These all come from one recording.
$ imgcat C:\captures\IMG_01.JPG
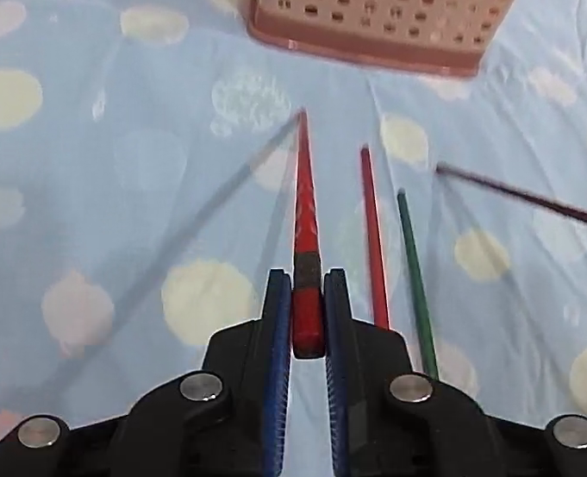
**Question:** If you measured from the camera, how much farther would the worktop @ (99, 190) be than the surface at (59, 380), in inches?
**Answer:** The worktop @ (99, 190) is 2.1 inches farther back.

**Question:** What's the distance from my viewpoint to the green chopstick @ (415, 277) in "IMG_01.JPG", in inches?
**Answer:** The camera is 10.8 inches from the green chopstick @ (415, 277) in "IMG_01.JPG".

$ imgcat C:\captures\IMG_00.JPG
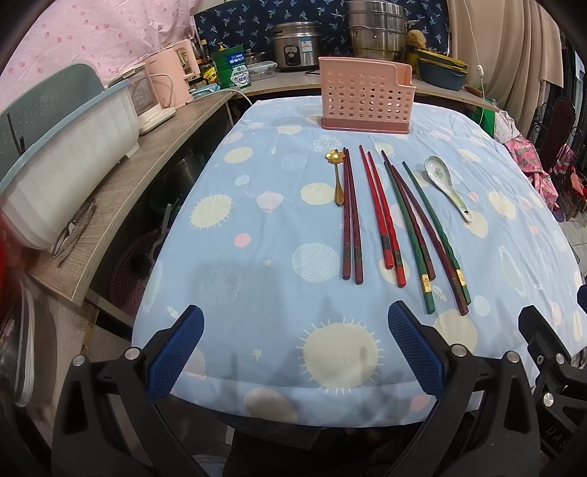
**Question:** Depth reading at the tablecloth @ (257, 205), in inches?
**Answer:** It's roughly 11.2 inches from the lens.

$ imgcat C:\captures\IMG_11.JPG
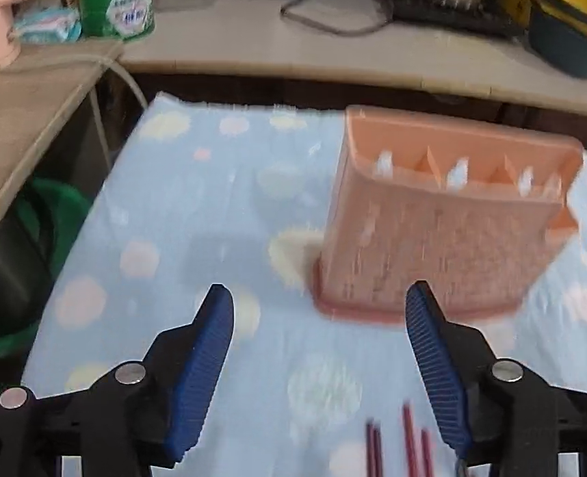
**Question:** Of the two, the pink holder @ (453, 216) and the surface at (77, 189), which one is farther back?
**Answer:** The surface at (77, 189), it's more distant.

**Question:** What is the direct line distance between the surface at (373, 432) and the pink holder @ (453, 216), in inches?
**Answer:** It's about 6.0 inches.

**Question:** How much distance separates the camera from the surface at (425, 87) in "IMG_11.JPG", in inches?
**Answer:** That's 22.1 inches.

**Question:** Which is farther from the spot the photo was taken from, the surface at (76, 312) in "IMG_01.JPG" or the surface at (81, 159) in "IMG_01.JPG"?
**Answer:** Probably the surface at (81, 159) in "IMG_01.JPG".

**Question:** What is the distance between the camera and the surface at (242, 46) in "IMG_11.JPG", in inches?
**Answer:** About 22.6 inches.

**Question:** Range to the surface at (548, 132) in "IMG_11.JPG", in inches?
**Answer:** Maybe 29.1 inches.

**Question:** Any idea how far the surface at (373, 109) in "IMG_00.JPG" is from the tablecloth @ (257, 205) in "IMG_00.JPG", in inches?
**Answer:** Around 11.4 inches.

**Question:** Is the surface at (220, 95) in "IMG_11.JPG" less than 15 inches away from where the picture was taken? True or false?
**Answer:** false

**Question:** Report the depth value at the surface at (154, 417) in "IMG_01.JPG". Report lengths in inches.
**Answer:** The depth is 2.8 inches.

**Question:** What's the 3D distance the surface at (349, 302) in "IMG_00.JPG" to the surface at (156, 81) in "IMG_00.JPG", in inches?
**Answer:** Looks like 31.8 inches.

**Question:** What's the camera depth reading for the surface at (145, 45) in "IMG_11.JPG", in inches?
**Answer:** The depth is 22.3 inches.

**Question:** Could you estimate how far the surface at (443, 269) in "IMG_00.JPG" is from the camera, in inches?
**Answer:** It's roughly 7.8 inches from the lens.

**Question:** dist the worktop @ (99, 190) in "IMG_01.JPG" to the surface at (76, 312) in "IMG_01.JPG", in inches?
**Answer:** About 2.7 inches.

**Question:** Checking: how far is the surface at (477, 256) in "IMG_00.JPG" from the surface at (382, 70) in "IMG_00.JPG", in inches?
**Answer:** It comes to 13.0 inches.

